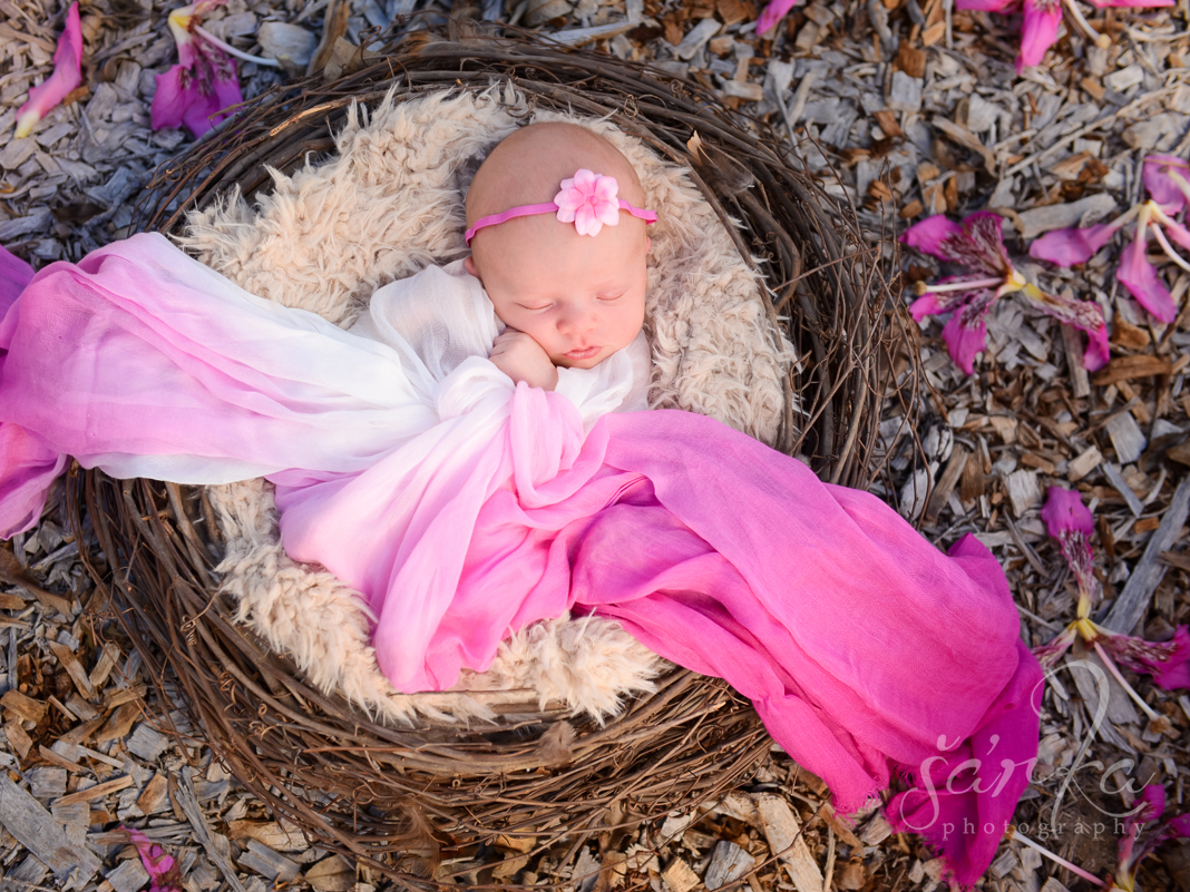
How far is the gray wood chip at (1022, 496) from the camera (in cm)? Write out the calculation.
Edges: (1018, 469), (1030, 508)
Physical size ≈ 10.9 cm
Size in the image = sqrt((1030 - 1018)^2 + (508 - 469)^2) = 41 px
Focal length ≈ 860 px
Distance = focal length * physical size / size in the image = 860 * 10.9 / 41 = 228.6 cm
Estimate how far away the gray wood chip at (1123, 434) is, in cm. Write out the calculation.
Edges: (1116, 414), (1136, 460)
Physical size ≈ 13.8 cm
Size in the image = sqrt((1136 - 1116)^2 + (460 - 414)^2) = 50 px
Distance = focal length * physical size / size in the image = 860 * 13.8 / 50 = 237.4 cm
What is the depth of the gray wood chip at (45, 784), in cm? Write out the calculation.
Edges: (27, 778), (67, 778)
Physical size ≈ 9.2 cm
Size in the image = 67 - 27 = 40 px
Distance = focal length * physical size / size in the image = 860 * 9.2 / 40 = 197.8 cm
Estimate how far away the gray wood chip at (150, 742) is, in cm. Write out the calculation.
Edges: (130, 733), (162, 754)
Physical size ≈ 8.8 cm
Size in the image = sqrt((162 - 130)^2 + (754 - 733)^2) = 38 px
Distance = focal length * physical size / size in the image = 860 * 8.8 / 38 = 199.2 cm
